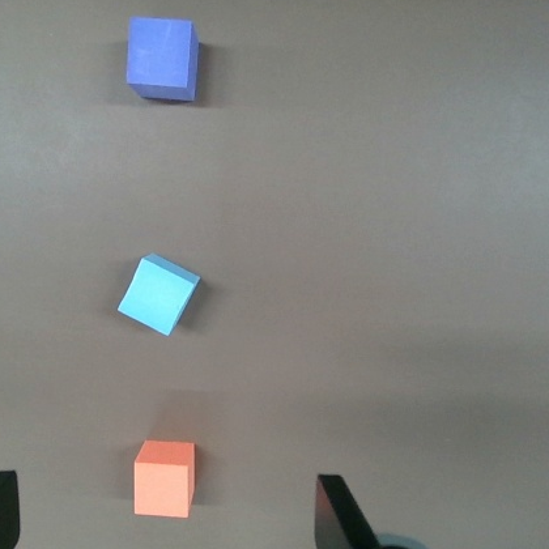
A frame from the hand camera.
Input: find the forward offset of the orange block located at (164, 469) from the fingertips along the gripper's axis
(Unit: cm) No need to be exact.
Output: To be level with the orange block located at (164, 469), the gripper must still advance 37 cm.
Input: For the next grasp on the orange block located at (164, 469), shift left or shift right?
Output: To reach the orange block located at (164, 469), the hand has to go left.
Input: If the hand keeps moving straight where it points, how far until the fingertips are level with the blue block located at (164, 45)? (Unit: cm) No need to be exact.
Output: Counting only the direction the gripper points, the blue block located at (164, 45) is ahead of the jaw tips by 34 cm.
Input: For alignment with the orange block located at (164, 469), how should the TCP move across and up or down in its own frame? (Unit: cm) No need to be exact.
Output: The sideways and vertical offset from the gripper's axis to the orange block located at (164, 469) is 3 cm to the left and 17 cm down.
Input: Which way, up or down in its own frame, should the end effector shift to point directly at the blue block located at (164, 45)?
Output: For pointing at the blue block located at (164, 45), the required vertical shift in gripper coordinates is up.
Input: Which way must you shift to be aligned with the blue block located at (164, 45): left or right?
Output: To center on the blue block located at (164, 45), the arm must translate left.
